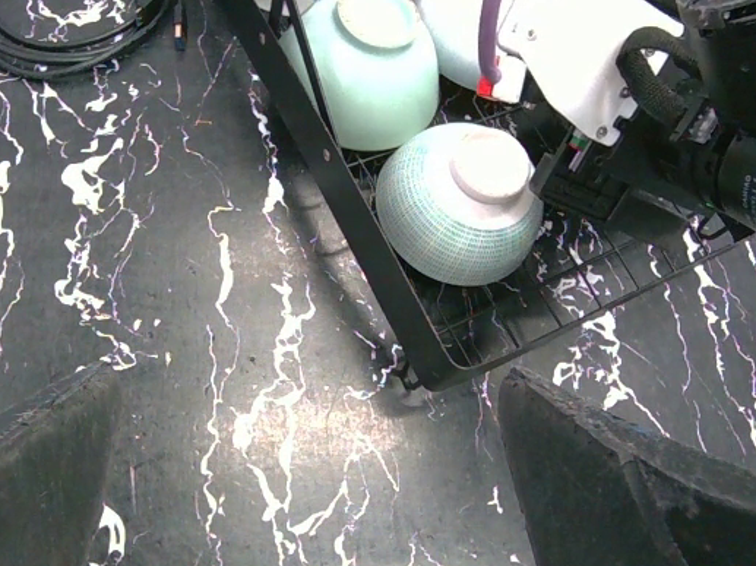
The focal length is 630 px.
What distance along the pointing axis separates the jaws from the pale green bowl at (370,46)? About 28.0 centimetres along the axis.
Which way to the pale green bowl at (370,46) from the tool tip, left or right? Right, no doubt.
